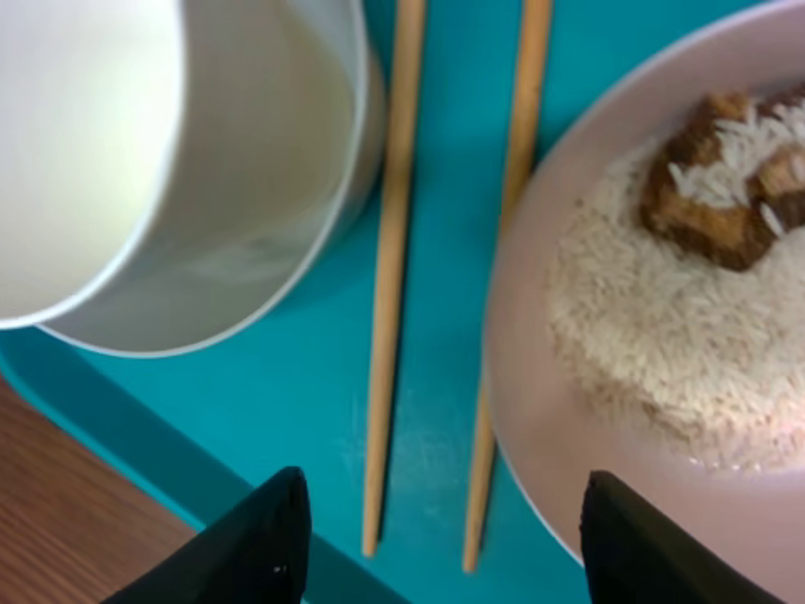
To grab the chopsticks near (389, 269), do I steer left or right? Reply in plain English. For the chopsticks near (389, 269), it's left.
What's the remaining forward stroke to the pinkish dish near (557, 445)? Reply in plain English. Roughly 1.3 in.
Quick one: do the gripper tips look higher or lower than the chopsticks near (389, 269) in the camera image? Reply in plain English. In the camera image, the gripper tips appear lower than the chopsticks near (389, 269).
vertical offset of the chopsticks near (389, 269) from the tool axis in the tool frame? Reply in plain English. Moving 0.6 in up aligns it.
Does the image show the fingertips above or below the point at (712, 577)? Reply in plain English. In the image, the fingertips are above the point at (712, 577).
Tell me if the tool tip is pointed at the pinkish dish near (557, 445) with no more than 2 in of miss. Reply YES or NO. YES
